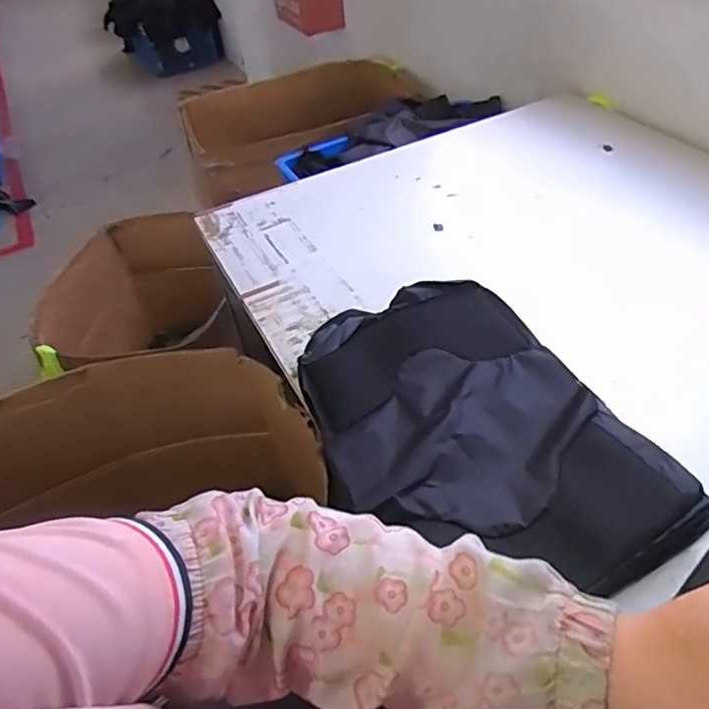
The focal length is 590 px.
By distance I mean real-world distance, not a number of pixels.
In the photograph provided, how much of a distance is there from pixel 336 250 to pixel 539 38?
0.94 m

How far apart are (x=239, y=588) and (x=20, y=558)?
103mm

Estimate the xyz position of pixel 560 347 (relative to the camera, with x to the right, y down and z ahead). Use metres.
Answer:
(0.317, -0.011, 0.881)

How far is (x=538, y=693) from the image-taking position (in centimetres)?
25.1

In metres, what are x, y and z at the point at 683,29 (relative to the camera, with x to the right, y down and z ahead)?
(0.628, -0.621, 1.059)

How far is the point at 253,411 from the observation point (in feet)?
3.52

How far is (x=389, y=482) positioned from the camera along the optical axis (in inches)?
23.38

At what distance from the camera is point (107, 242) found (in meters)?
1.43

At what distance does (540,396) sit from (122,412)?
73.2cm

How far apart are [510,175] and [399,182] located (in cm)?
19.8

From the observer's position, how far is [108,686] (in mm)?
260

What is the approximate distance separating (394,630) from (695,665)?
134mm

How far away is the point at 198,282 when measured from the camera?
1628mm

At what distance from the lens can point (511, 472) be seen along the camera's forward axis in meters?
0.60

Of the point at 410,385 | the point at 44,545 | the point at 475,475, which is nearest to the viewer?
the point at 44,545

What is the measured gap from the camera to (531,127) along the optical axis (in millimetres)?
1111

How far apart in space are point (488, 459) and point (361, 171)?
66.8 centimetres

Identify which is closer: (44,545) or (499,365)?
(44,545)

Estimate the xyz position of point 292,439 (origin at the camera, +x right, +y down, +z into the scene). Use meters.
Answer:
(-0.109, 0.151, 1.065)

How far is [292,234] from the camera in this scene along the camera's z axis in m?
0.97

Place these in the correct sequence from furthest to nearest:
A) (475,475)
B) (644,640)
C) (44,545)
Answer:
1. (475,475)
2. (44,545)
3. (644,640)

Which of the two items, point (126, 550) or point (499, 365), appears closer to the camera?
point (126, 550)

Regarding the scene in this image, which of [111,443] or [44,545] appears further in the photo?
[111,443]
